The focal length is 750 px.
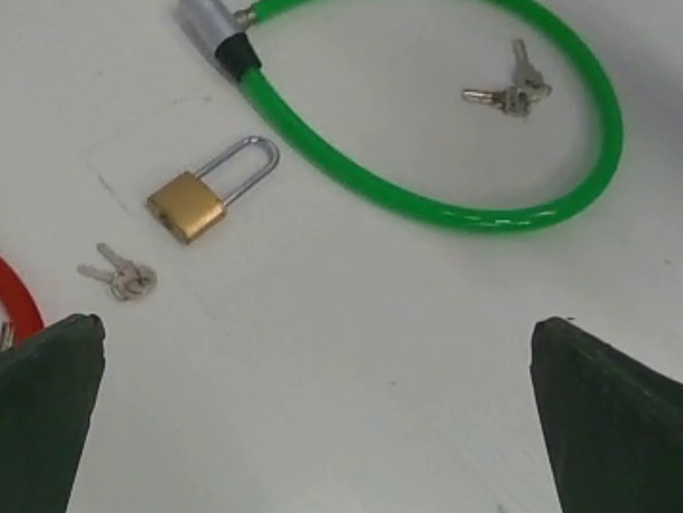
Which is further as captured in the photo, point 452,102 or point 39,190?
point 452,102

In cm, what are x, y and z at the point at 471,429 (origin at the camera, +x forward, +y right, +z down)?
(35.2, 6.1, 8.1)

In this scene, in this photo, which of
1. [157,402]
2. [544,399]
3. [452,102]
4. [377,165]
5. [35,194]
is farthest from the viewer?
[452,102]

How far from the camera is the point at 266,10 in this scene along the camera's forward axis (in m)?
0.42

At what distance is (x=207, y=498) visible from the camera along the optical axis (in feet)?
1.04

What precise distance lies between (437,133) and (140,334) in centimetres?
19.7

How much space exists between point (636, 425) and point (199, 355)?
265 mm

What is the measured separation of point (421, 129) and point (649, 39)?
0.18 m

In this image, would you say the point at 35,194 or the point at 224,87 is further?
the point at 224,87

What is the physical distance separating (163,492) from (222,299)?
0.299 feet

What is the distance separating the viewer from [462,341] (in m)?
0.37

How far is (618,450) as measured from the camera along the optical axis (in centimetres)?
10.7

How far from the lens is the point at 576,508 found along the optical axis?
12.4 centimetres

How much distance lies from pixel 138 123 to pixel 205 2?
0.08 metres

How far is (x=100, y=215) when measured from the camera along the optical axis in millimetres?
363

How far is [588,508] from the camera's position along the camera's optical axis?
119 millimetres

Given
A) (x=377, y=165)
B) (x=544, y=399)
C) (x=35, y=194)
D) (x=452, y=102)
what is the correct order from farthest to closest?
(x=452, y=102) → (x=377, y=165) → (x=35, y=194) → (x=544, y=399)

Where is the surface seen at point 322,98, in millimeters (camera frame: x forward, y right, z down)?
(417, -11, -89)

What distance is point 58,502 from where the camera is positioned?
4.97 inches

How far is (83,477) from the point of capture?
31.1cm

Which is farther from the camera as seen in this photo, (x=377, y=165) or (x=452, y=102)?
(x=452, y=102)

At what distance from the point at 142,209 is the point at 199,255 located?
3.8 cm

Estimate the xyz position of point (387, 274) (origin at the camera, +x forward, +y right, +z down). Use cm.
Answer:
(37.8, 2.3, 0.9)
